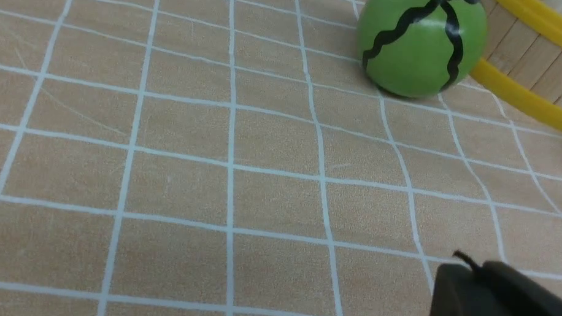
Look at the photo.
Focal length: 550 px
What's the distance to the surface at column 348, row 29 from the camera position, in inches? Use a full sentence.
Seen from the camera, the surface at column 348, row 29 lies at a depth of 16.0 inches.
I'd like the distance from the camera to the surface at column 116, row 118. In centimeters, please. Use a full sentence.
From the viewpoint of this photo, the surface at column 116, row 118 is 27.1 centimeters away.
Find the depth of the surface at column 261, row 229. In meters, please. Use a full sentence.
From the lens, the surface at column 261, row 229 is about 0.253 meters away.
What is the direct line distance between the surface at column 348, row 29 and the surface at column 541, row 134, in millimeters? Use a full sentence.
From the surface at column 348, row 29 to the surface at column 541, row 134 it is 150 millimeters.
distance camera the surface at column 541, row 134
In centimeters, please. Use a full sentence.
The camera sees the surface at column 541, row 134 at a depth of 38.3 centimeters.
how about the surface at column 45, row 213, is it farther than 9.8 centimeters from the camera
yep
